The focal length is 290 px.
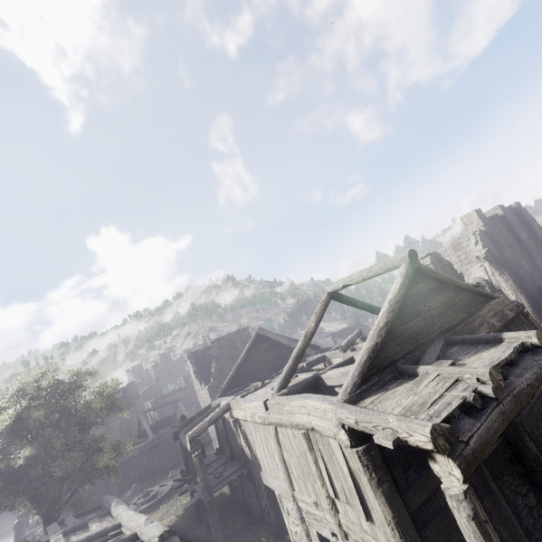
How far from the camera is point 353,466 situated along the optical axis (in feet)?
22.0

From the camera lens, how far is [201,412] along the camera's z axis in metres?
17.8

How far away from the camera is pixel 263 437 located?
11499 millimetres

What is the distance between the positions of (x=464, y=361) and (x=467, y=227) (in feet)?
76.6

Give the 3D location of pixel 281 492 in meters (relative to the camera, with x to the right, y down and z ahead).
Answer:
(0.39, 8.11, 10.66)

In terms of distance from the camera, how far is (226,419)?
15.7 m

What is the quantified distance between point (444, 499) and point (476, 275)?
18967mm

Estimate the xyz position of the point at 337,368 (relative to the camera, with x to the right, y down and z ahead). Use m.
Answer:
(2.53, 3.72, 10.99)

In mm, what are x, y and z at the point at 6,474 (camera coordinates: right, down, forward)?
(-13069, 10101, 14378)

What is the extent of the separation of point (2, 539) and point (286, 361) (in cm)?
5017

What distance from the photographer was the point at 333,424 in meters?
6.80

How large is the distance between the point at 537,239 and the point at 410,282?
99.3 ft

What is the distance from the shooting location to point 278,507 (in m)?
12.1

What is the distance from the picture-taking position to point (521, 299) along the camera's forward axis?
22.4 m

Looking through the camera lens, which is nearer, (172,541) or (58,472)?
(172,541)

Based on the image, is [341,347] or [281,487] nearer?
[281,487]

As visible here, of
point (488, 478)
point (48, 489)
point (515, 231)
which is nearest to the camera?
point (488, 478)

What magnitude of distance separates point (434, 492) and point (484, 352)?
346 cm

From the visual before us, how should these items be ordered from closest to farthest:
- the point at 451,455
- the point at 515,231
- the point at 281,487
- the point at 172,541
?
the point at 451,455
the point at 172,541
the point at 281,487
the point at 515,231

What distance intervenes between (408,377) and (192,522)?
659 inches

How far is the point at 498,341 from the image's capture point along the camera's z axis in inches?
299

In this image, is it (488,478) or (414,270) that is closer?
(488,478)

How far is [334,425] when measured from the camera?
6773mm
